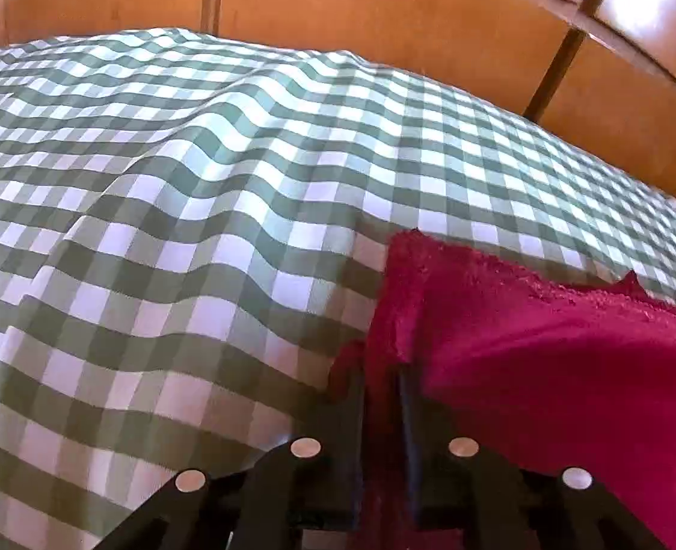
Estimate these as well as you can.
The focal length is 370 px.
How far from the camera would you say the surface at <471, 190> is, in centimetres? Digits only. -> 20.4
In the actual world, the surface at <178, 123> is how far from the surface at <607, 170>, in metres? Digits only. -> 0.387
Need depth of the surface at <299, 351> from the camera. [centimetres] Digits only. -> 13.0
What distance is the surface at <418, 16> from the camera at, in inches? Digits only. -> 12.1
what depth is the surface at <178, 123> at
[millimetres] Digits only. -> 201
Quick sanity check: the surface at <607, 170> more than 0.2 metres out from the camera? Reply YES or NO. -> YES
